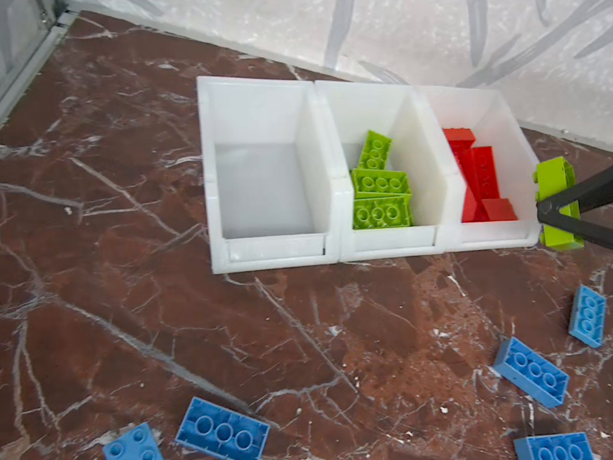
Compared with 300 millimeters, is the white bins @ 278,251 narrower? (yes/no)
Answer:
yes
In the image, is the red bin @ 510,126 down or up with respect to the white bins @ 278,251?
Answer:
up
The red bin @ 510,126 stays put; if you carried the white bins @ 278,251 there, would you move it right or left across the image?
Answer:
right
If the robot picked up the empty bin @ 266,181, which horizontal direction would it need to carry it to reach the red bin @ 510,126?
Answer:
right
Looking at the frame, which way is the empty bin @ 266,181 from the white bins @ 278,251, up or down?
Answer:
up
